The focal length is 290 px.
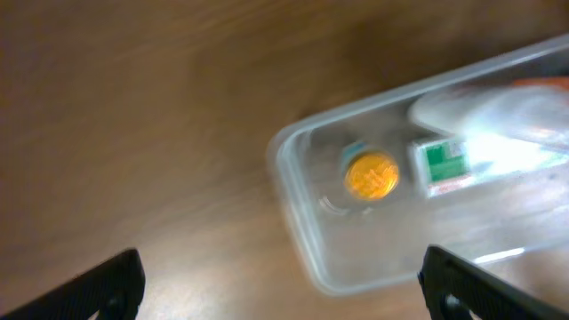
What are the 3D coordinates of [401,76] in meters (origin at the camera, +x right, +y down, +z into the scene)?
(0.108, -0.078, 0.268)

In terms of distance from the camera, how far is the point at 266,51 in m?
0.269

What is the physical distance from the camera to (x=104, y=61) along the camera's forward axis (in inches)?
11.04

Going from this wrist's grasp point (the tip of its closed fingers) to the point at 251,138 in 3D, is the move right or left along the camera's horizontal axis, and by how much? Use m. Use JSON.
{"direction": "left", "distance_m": 0.033}

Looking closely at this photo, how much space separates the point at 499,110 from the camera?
0.549 feet

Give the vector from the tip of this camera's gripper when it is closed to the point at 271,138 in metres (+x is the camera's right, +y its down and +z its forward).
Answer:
(-0.013, -0.056, 0.195)

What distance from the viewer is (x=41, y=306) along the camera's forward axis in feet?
0.198

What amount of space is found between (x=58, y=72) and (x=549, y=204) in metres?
0.515

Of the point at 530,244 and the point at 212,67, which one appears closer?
the point at 212,67

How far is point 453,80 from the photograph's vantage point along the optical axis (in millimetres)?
266

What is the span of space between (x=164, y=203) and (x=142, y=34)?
0.172 metres

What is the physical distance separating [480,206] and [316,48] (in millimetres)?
232

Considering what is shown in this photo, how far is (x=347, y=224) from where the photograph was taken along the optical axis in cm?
30.8

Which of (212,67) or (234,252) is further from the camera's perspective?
(234,252)

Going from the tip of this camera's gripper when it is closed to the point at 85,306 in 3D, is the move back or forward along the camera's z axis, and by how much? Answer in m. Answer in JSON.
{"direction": "back", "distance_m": 0.027}

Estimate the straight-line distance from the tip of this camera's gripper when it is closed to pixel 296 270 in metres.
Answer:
0.249

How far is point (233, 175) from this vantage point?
302 millimetres

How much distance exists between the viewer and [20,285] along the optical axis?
35.4 cm

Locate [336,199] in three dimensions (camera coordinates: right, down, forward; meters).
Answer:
(0.053, 0.040, 0.302)

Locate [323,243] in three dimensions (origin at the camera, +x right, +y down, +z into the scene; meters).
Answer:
(0.041, 0.090, 0.316)

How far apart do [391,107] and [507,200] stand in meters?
0.156

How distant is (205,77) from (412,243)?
0.902 feet

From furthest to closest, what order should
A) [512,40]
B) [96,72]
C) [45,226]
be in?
[45,226] > [96,72] > [512,40]

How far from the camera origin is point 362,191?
0.783ft

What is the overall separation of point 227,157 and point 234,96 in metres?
0.062

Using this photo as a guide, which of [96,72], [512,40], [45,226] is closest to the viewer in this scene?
[512,40]

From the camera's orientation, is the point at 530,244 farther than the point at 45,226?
No
